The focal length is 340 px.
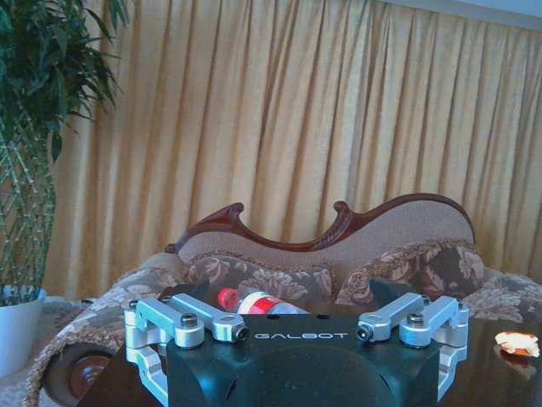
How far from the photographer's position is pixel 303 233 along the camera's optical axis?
235.0 cm

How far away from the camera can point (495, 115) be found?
247.2cm

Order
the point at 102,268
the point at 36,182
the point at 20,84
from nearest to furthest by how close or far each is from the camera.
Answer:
the point at 20,84 → the point at 36,182 → the point at 102,268

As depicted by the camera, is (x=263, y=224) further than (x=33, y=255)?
Yes

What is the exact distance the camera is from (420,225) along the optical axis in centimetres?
181.3

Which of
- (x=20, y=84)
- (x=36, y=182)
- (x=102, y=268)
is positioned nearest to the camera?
(x=20, y=84)

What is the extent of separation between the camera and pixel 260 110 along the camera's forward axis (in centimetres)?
226.4

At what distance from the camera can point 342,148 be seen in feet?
7.60

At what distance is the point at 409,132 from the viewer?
2.42 meters

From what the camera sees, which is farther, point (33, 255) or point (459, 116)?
point (459, 116)

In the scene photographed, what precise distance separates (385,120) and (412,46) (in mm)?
559

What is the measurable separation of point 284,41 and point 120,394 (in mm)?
2333

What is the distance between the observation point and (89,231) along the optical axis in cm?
221.3

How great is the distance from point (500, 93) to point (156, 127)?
2.46m

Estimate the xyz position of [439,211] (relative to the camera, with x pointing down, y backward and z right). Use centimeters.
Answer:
(4.3, -185.1, 92.4)

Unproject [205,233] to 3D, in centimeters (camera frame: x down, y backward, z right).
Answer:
(15.5, -174.9, -33.9)

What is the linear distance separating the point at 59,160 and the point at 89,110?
38.2 centimetres

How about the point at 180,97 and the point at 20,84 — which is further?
the point at 180,97

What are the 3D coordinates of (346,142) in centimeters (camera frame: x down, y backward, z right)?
(-41.6, -231.3, 51.3)

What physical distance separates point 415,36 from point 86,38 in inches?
81.73

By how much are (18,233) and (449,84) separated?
281.2 centimetres

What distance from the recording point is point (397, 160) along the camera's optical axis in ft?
7.96

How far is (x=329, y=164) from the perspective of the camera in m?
2.35
